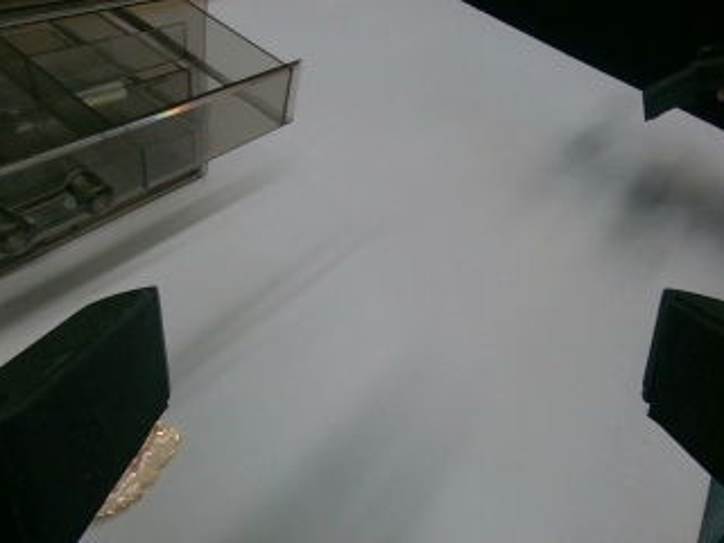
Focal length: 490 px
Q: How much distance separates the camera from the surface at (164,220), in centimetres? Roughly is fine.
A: about 27 cm
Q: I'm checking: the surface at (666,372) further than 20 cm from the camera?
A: no
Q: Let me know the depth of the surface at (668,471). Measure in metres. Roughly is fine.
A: about 0.23 m
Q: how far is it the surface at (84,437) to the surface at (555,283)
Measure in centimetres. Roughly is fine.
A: about 29 cm
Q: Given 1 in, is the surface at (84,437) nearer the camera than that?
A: no
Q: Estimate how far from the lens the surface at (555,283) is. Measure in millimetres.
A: about 304 mm
